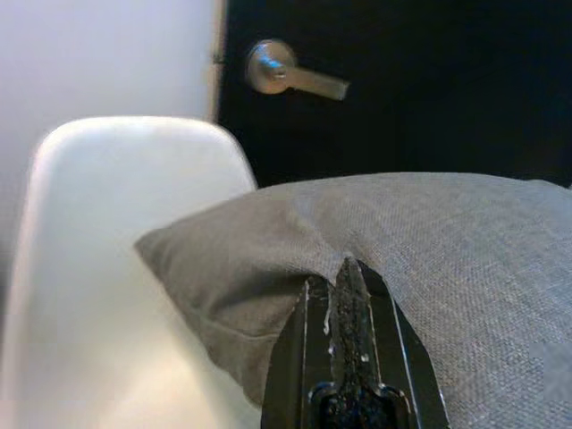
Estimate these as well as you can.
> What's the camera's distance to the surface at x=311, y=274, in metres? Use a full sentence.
The surface at x=311, y=274 lies at roughly 0.109 m from the camera.
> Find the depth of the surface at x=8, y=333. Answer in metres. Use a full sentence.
From where the picture was taken, the surface at x=8, y=333 is about 0.389 m away.
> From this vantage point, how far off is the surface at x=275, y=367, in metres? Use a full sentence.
The surface at x=275, y=367 has a depth from the camera of 0.076 m.
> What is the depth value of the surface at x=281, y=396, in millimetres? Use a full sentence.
The depth of the surface at x=281, y=396 is 68 mm.
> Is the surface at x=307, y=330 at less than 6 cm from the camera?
Nope.
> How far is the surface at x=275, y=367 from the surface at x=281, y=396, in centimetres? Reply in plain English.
Straight-line distance, the surface at x=275, y=367 to the surface at x=281, y=396: 0.8 cm.
